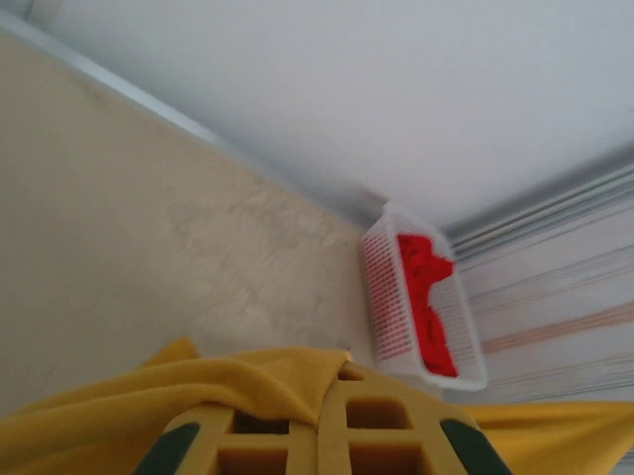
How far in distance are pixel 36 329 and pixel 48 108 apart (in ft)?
0.846

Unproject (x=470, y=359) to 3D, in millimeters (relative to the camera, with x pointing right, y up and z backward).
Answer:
(322, -256, -787)

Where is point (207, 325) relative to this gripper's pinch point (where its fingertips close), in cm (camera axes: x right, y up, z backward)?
(-13.2, -7.8, -38.8)

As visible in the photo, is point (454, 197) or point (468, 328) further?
point (454, 197)

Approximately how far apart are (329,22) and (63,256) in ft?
1.504

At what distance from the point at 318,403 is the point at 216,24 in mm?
600

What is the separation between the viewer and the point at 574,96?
0.680m

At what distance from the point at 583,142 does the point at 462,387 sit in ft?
1.810

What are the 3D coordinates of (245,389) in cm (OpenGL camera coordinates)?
(-1.3, -3.0, -7.4)

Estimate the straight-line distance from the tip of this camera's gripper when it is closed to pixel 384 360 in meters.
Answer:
0.624

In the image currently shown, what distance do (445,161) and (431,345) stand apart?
382mm

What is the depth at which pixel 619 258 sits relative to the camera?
2.447 ft

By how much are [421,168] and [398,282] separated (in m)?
0.283

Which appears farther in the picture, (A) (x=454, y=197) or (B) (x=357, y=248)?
(A) (x=454, y=197)

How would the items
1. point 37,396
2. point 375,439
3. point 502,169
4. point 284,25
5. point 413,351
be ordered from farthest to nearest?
point 502,169 → point 413,351 → point 284,25 → point 37,396 → point 375,439

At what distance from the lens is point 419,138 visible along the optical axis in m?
0.751

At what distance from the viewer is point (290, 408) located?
70 mm

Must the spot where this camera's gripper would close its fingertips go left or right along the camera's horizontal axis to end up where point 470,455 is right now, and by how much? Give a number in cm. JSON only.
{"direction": "right", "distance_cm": 2.2}

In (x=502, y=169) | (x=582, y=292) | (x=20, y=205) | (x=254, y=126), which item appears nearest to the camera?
(x=20, y=205)

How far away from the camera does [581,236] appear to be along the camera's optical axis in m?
0.805

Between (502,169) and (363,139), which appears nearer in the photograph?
(363,139)

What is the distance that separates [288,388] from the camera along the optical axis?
0.247 ft

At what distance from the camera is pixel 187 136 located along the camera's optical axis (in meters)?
0.590

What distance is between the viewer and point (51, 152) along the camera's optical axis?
1.397 ft

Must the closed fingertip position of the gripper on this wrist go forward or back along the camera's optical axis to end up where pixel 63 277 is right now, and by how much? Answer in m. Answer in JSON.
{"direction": "forward", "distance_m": 0.290}

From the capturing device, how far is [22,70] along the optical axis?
17.36 inches

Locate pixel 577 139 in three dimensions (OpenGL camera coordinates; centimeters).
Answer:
(53.4, 19.4, -77.2)
